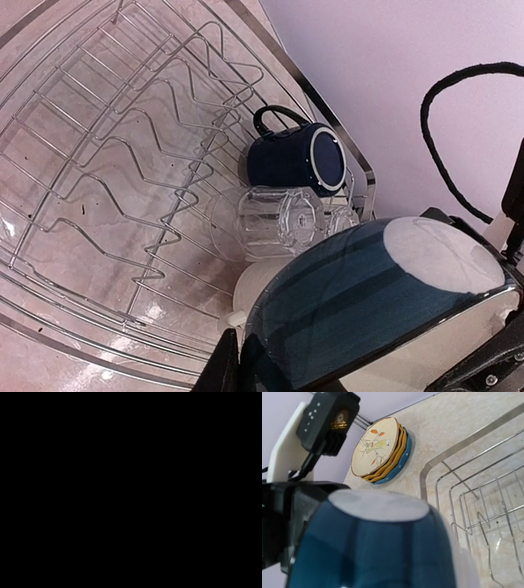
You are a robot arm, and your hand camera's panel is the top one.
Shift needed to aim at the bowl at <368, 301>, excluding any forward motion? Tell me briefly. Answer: 2.5 cm right and 3.5 cm up to line up with the bowl at <368, 301>.
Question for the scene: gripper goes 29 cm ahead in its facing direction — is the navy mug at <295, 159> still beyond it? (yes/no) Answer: no
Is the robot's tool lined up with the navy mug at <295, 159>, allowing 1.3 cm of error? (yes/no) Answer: no
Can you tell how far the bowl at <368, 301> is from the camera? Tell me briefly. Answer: Roughly 6.5 cm from the viewpoint.
